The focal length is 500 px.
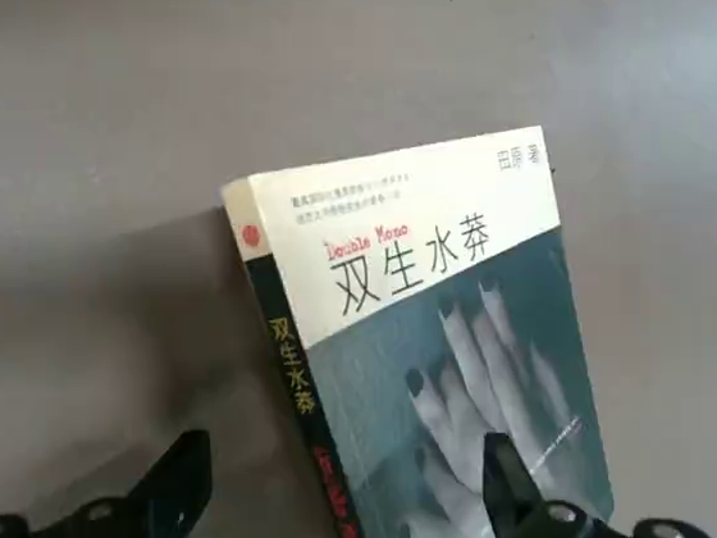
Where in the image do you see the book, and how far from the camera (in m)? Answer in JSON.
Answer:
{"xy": [438, 338], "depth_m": 0.179}

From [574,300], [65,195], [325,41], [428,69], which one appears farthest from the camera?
[574,300]

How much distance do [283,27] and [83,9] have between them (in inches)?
2.53

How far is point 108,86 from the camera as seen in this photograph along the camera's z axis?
0.151m

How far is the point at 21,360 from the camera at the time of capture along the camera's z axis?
136mm

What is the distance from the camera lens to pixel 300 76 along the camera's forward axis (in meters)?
0.186

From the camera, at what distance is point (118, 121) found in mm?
152

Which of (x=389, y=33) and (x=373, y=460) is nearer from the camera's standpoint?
(x=373, y=460)

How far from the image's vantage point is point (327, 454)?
143 mm

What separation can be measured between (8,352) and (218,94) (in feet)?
0.326

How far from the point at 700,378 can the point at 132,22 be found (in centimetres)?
41.2

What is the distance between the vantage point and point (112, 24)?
0.152 metres

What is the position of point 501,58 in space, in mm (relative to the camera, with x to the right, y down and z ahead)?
(71, -105, 246)

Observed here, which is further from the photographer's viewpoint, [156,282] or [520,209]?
[520,209]

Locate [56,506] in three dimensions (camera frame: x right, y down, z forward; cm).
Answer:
(-8.4, 6.6, 13.9)

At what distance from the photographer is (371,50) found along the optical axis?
204 mm

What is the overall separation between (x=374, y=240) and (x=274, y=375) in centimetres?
6.0

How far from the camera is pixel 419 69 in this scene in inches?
8.56
